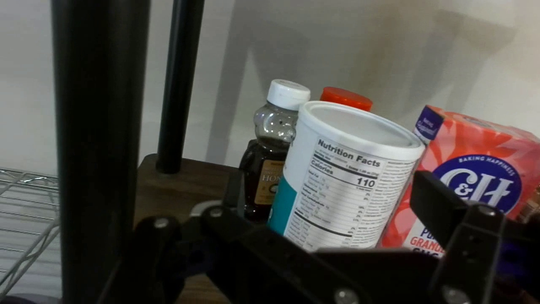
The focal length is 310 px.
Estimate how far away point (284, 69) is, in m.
0.496
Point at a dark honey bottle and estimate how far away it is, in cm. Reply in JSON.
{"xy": [268, 168], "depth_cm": 30.4}
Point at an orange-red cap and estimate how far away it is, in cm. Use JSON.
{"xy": [346, 97], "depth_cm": 31.2}
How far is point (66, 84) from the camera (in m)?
0.104
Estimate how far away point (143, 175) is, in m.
0.359
